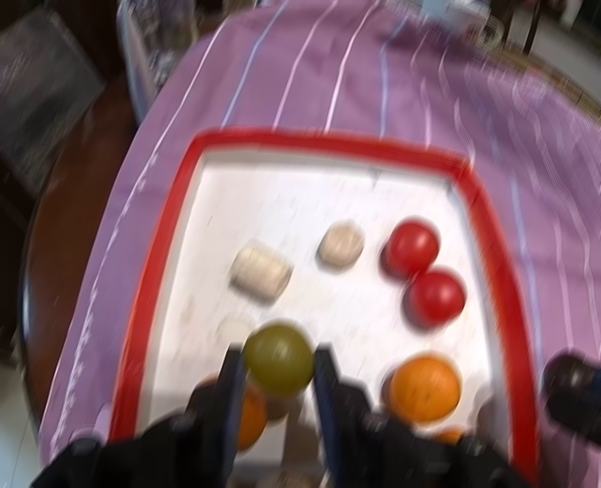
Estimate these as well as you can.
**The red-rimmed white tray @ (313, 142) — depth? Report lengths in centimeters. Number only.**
22.2

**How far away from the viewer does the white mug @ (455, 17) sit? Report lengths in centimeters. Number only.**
32.5

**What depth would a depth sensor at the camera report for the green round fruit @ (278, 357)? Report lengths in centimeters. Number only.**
10.4

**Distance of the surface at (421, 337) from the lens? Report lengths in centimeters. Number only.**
17.1

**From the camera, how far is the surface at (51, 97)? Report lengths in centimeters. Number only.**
38.3

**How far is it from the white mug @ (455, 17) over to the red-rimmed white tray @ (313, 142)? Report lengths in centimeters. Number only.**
32.4

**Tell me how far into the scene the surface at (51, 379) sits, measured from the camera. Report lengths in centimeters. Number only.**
16.3

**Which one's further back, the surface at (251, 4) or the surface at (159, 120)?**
surface at (251, 4)

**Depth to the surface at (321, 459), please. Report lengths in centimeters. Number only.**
13.2

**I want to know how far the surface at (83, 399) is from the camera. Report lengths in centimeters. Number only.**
15.0

